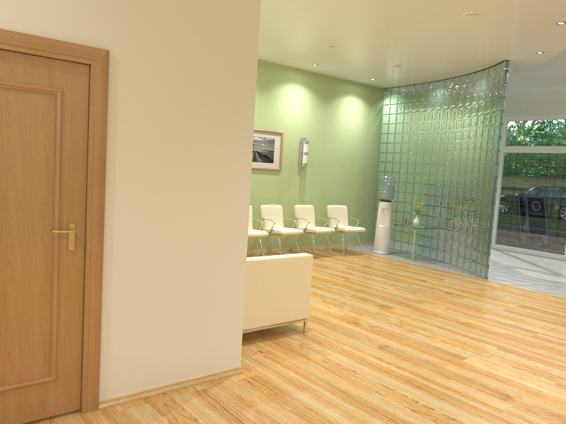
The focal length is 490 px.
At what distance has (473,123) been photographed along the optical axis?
8.28 metres

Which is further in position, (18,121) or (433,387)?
(433,387)

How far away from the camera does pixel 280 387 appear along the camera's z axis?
3.41m

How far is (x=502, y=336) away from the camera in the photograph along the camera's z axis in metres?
4.84

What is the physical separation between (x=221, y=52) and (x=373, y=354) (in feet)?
8.87

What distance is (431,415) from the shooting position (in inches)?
123

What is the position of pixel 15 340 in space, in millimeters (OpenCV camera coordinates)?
(-1444, 697, 2648)

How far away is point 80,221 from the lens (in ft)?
9.17

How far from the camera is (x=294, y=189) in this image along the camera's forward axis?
9.11 metres

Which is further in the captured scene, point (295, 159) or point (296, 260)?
point (295, 159)

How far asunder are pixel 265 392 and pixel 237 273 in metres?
0.83

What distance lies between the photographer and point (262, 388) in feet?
11.1

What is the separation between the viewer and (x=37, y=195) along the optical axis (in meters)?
2.64

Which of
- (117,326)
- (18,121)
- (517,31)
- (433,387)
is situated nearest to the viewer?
(18,121)

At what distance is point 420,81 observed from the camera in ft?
30.7

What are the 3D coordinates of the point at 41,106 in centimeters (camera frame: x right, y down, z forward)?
(-128, -56, 261)

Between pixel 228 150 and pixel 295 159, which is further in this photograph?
pixel 295 159

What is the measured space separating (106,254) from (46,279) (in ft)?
1.14

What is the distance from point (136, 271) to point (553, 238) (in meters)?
9.77

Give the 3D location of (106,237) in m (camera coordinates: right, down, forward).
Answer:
(-1.04, 0.15, 2.89)

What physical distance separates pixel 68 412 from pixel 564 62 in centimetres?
842

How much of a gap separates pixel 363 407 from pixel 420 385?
62 centimetres

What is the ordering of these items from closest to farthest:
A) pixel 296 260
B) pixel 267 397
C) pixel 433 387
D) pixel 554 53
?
pixel 267 397
pixel 433 387
pixel 296 260
pixel 554 53
